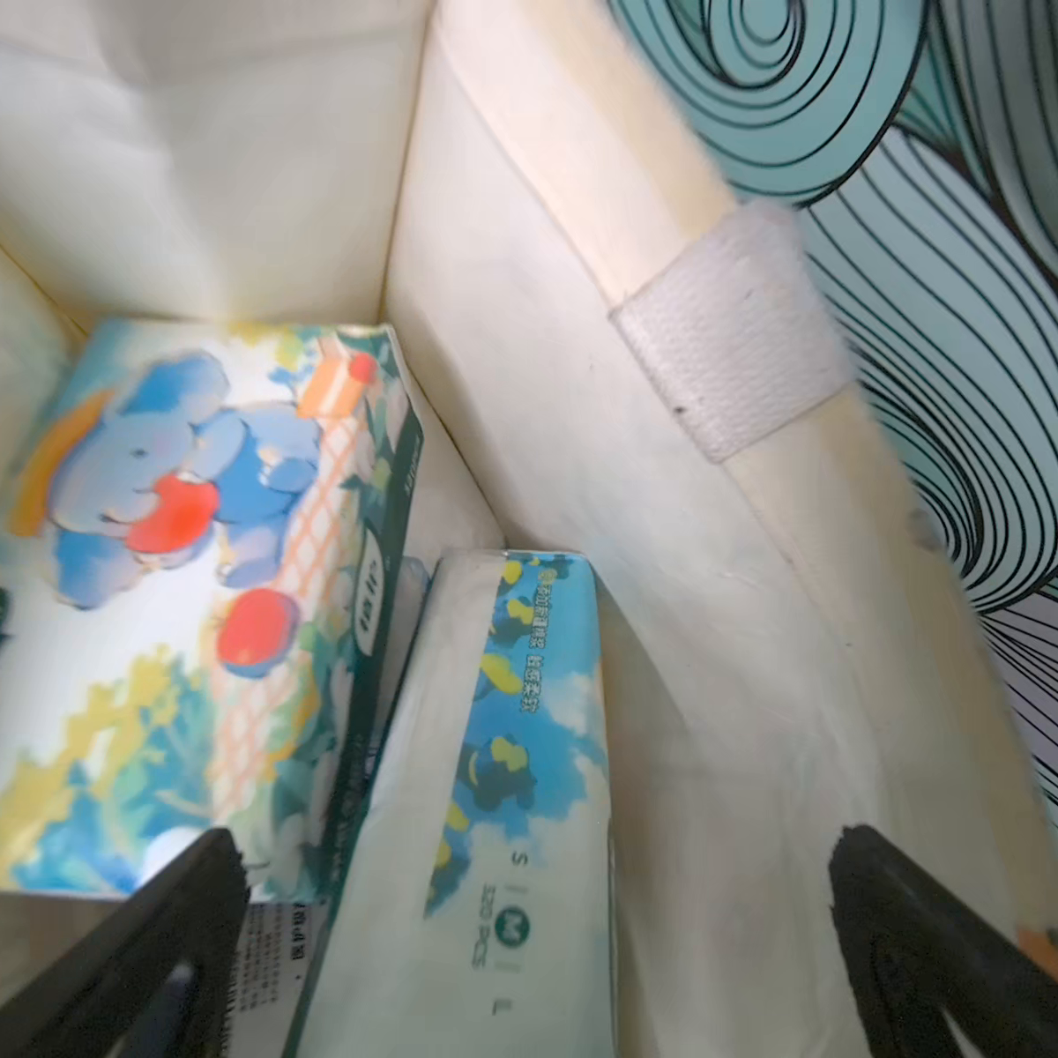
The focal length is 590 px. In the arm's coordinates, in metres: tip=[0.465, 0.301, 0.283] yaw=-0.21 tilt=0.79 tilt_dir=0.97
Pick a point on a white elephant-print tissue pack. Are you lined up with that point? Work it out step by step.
White elephant-print tissue pack: pixel (517, 778)
Going straight down, the gripper lands at: (476, 823)
Gap right in the picture ≈ 0.010 m
Gap up in the picture ≈ 0.006 m
Picture right, in the arm's axes = (cos(yaw), sin(yaw)) = (cos(-0.21), sin(-0.21)) = (0.978, -0.208)
Picture up, in the arm's axes = (-sin(yaw), cos(yaw)) = (0.208, 0.978)
Move = gap right · picture right + gap up · picture up = 0.010 · (0.978, -0.208) + 0.006 · (0.208, 0.978) = (0.011, 0.004) m
Goal = tip + move = (0.465, 0.301) + (0.011, 0.004) = (0.476, 0.305) m
Length of the move = √(0.011² + 0.004²) = 0.012 m
Lined up (within 0.02 m)? 0.012 < 0.02, so yes
